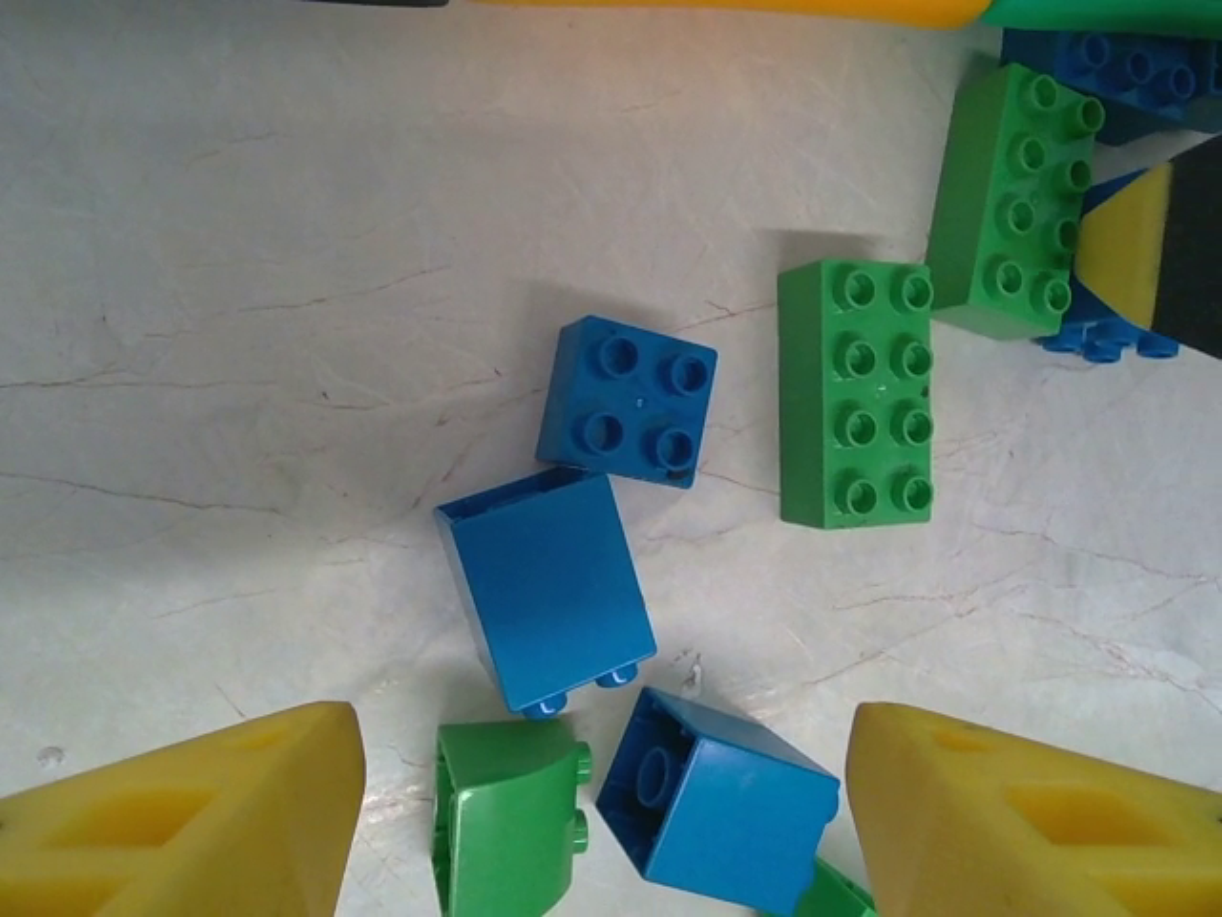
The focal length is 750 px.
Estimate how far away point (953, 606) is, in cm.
21.3
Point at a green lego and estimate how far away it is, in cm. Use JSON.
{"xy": [850, 316], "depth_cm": 17.7}
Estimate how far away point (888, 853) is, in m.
0.082
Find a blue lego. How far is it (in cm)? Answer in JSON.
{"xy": [625, 411], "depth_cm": 16.0}
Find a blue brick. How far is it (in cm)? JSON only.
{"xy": [715, 807], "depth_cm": 15.6}
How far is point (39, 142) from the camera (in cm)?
14.1
